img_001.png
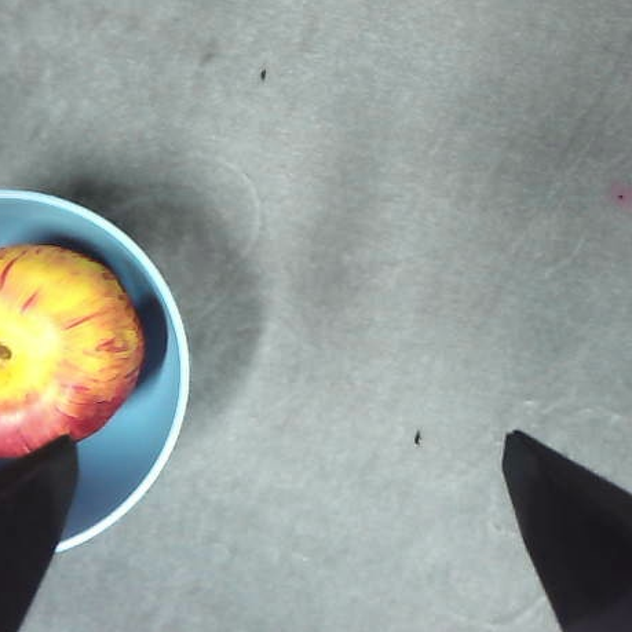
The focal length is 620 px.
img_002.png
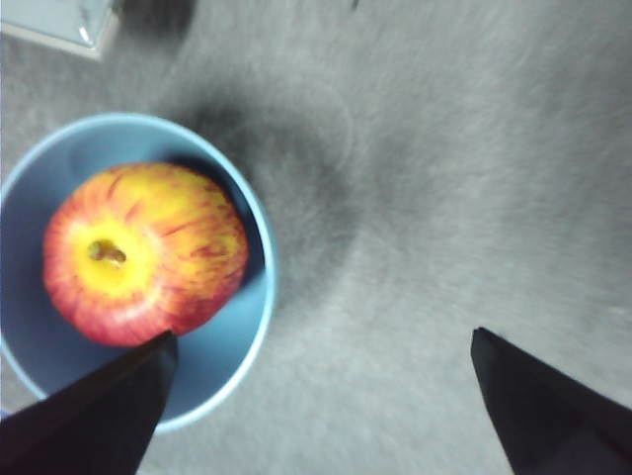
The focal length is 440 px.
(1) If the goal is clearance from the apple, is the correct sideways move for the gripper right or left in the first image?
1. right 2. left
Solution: 1
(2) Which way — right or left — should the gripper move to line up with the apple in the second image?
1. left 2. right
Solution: 1
